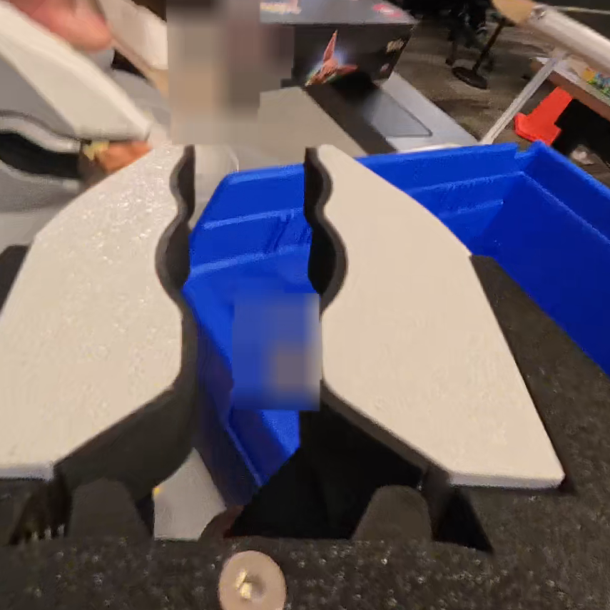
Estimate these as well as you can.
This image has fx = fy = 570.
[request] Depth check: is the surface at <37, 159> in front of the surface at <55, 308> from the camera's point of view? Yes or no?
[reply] no
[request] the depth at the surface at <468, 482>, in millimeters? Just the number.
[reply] 70
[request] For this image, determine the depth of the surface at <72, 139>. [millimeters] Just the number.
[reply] 153
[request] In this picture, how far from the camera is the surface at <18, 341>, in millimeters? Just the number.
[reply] 76
